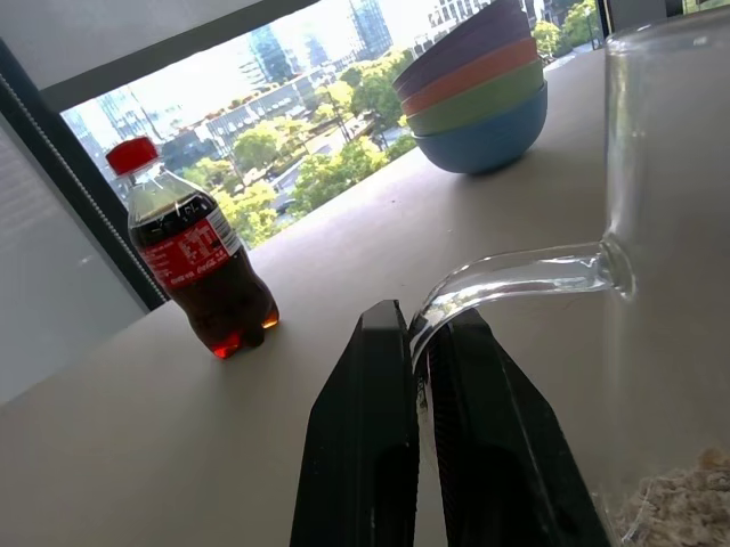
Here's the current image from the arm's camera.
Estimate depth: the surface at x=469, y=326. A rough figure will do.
0.08 m
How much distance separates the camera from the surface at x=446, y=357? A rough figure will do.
0.07 m
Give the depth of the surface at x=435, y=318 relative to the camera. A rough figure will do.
0.08 m
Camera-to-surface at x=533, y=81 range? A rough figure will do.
0.36 m
